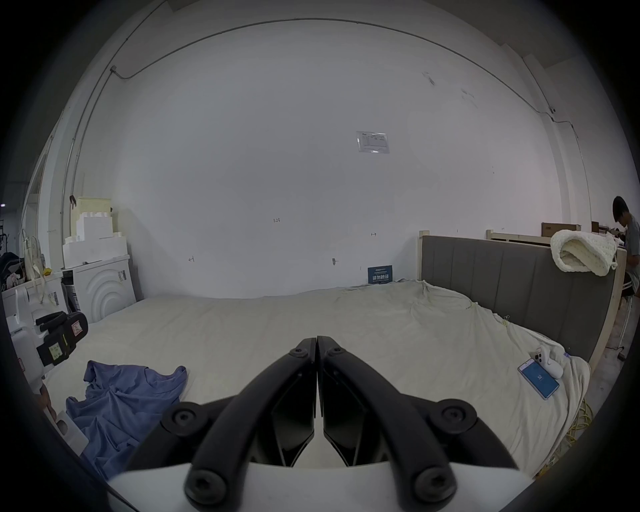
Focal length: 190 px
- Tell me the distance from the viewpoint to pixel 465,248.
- From where the picture was taken, pixel 465,248 is about 0.722 metres away.
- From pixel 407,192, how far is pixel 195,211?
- Pixel 195,211 lies at a distance from pixel 407,192 of about 1.459 metres.
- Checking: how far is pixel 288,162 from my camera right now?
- Pixel 288,162 appears at a camera distance of 1.098 metres.
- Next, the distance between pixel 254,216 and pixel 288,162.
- Taking depth into account, pixel 254,216 and pixel 288,162 are 0.407 metres apart.
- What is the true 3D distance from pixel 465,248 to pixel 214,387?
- Going straight from pixel 465,248 to pixel 214,387 covers 1.090 metres.
